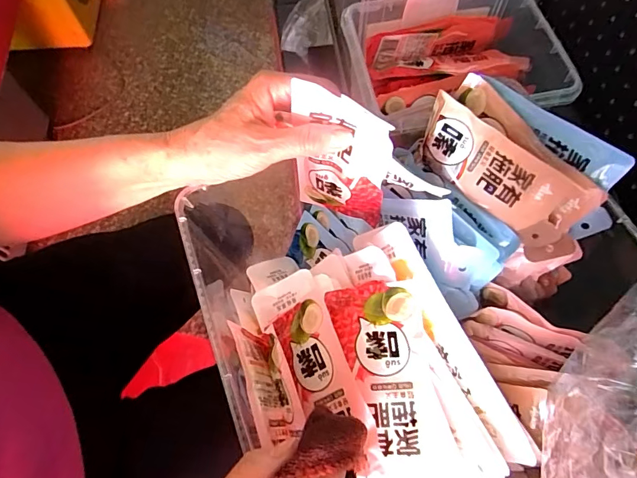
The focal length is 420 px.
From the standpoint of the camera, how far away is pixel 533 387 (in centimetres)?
31.3

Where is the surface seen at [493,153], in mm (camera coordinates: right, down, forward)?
(133, -65, 324)

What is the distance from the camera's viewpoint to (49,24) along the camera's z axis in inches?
48.32

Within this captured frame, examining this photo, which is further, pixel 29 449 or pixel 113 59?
pixel 113 59

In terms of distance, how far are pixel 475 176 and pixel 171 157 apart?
23.4cm

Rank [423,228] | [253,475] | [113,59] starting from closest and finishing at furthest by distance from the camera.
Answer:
[253,475] → [423,228] → [113,59]

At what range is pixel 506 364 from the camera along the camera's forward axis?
33.0 centimetres

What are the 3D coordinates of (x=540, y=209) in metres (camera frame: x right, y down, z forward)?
(0.166, -0.022, 0.318)

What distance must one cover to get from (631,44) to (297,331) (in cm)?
48.6

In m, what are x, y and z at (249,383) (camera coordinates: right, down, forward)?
(-0.046, 0.097, 0.282)

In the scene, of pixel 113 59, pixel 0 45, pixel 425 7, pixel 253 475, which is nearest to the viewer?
pixel 253 475

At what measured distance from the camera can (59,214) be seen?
31.5 centimetres

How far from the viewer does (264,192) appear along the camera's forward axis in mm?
1068

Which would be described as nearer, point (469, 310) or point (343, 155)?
point (343, 155)

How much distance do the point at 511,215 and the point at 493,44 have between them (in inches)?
9.54

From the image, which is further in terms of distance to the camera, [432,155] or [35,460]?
[432,155]

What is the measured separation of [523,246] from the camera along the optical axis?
34.7 cm

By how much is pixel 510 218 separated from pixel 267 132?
8.08 inches

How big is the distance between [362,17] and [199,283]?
1.054ft

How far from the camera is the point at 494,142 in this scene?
0.319 metres

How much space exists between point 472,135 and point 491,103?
0.032 m

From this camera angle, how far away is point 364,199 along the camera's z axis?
334 mm

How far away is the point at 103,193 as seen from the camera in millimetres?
310
